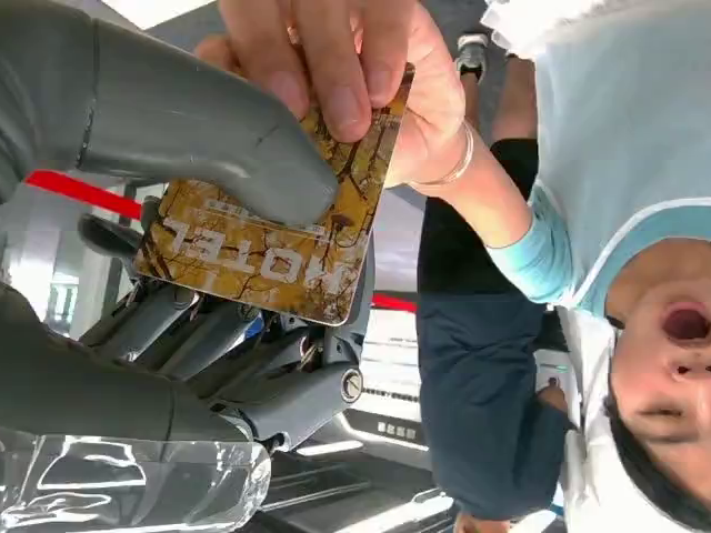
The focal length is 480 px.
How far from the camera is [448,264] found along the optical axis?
1287 millimetres

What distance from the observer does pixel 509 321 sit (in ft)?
4.104

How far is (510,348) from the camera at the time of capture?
125.7 cm

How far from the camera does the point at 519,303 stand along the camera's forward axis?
1252 millimetres

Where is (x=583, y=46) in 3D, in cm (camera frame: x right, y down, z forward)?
(33.1, -32.2, 72.1)

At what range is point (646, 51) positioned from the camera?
26.49 inches

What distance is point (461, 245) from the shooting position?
1.280 meters

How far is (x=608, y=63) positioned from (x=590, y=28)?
0.067m

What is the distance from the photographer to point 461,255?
1.276 metres

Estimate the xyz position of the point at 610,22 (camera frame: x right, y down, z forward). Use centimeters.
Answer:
(36.1, -34.7, 70.5)

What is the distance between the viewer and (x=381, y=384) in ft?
13.930

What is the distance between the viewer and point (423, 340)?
131.9cm

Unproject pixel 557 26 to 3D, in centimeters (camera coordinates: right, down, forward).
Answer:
(30.2, -36.3, 74.2)
